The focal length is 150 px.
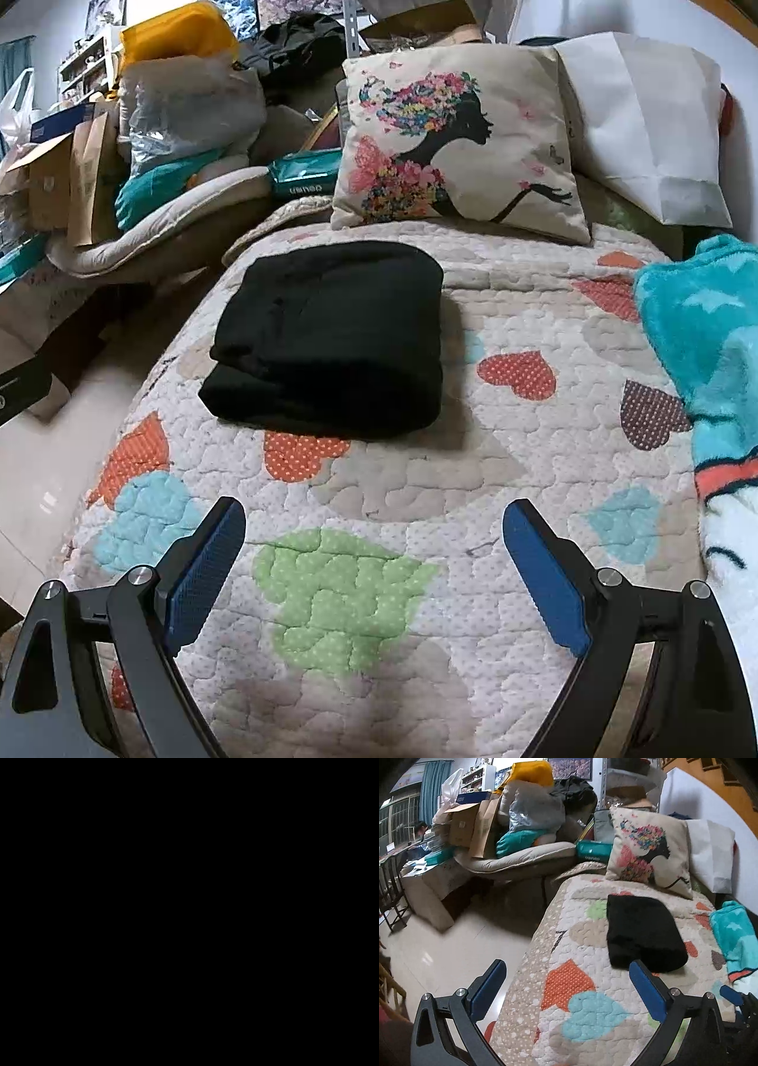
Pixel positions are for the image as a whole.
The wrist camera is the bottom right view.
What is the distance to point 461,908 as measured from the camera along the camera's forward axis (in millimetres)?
906

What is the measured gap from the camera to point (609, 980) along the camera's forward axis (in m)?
0.221

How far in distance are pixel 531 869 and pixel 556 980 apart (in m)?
0.455

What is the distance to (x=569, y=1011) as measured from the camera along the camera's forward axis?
7.18 inches

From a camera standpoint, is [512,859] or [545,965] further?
[512,859]

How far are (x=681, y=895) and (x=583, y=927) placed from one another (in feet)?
1.452

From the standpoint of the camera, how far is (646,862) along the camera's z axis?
439 millimetres

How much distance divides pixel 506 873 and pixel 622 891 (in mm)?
472

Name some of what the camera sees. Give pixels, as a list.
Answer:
- shiny tiled floor (438, 948)

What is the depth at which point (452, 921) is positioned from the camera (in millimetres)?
800

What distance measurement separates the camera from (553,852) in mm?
522

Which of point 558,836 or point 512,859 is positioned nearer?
point 512,859

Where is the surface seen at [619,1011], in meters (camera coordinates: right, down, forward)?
(0.078, 0.142, 0.177)

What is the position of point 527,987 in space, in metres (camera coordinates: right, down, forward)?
(-0.072, 0.124, 0.230)

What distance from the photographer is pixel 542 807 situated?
618mm

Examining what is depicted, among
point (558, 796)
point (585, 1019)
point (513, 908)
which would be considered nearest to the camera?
point (585, 1019)

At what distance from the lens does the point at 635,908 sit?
0.955 feet

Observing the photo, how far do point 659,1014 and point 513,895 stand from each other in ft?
3.913
